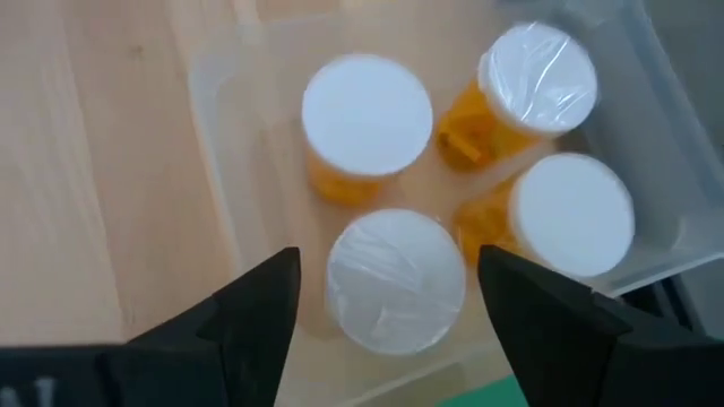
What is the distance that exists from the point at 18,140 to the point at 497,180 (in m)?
0.228

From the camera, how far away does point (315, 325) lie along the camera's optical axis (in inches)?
6.58

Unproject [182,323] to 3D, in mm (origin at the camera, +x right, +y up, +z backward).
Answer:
(-31, -21, -63)

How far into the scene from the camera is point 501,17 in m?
0.216

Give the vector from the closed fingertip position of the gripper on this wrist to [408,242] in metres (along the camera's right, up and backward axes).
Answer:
(0.004, 0.007, 0.000)

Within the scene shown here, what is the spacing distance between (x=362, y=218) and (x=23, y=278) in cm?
15.2

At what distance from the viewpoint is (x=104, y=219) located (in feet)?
0.533

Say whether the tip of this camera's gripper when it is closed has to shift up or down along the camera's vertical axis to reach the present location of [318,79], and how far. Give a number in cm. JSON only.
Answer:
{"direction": "up", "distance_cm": 6.0}

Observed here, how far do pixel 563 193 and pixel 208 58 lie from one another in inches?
6.80

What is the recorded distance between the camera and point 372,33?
201mm

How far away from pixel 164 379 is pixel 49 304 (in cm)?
15.3

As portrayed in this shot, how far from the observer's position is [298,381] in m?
0.162

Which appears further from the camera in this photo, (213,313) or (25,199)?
(25,199)

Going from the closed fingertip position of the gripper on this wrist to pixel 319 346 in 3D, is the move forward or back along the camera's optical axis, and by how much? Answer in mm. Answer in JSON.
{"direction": "forward", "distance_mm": 57}

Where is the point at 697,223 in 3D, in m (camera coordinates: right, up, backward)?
(0.143, -0.008, -0.154)

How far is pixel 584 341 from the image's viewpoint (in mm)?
64

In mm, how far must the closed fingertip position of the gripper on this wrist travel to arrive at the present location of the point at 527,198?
51

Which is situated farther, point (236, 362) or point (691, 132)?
point (691, 132)

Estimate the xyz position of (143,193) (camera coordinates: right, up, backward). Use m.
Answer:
(-0.100, 0.005, -0.167)

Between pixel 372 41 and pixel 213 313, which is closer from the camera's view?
pixel 213 313

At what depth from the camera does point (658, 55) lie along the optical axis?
0.492 feet

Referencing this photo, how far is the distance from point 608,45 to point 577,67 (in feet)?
0.194

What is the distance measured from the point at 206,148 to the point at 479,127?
125 millimetres

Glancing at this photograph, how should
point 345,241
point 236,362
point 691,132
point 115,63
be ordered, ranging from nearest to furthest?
1. point 236,362
2. point 345,241
3. point 691,132
4. point 115,63

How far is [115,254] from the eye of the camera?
16.0cm

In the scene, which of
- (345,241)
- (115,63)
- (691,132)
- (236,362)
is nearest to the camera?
(236,362)

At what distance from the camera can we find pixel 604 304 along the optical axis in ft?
0.224
